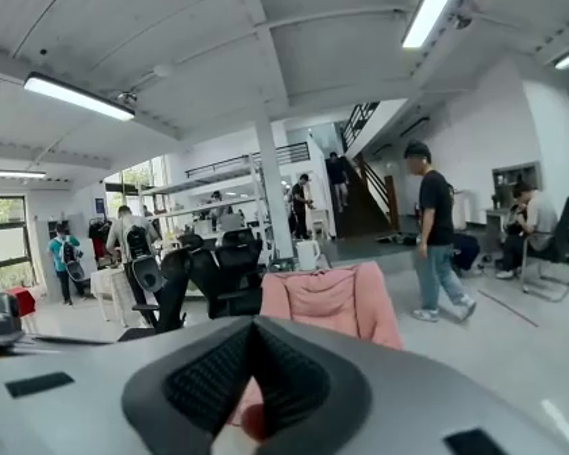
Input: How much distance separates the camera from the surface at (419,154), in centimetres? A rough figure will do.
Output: Estimated at 153 centimetres.
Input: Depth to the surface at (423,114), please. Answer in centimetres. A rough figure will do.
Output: Looks like 376 centimetres.
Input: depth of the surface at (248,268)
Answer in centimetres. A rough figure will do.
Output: Depth: 213 centimetres.
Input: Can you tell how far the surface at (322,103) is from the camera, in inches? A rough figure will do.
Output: The camera is 105 inches from the surface at (322,103).
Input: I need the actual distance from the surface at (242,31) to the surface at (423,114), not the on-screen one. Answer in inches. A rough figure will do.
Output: Approximately 169 inches.
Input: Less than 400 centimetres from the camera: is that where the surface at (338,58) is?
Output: Yes
